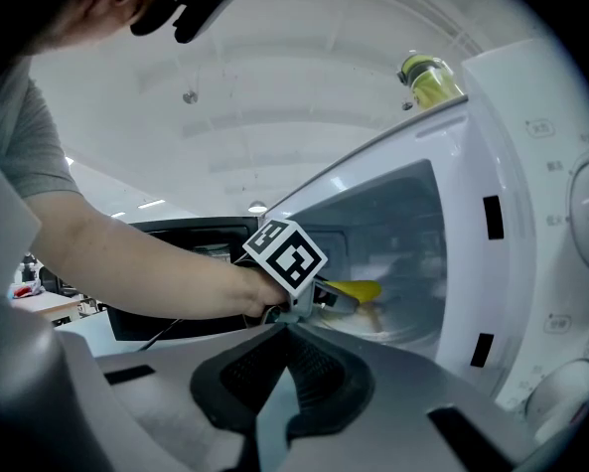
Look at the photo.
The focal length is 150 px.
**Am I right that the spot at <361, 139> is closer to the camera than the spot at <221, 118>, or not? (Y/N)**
N.

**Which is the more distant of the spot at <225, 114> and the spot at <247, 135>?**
The spot at <247, 135>.

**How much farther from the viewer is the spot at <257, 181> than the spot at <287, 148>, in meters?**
Approx. 1.14 meters.

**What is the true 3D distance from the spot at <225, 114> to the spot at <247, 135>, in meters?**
Approx. 0.71 meters.

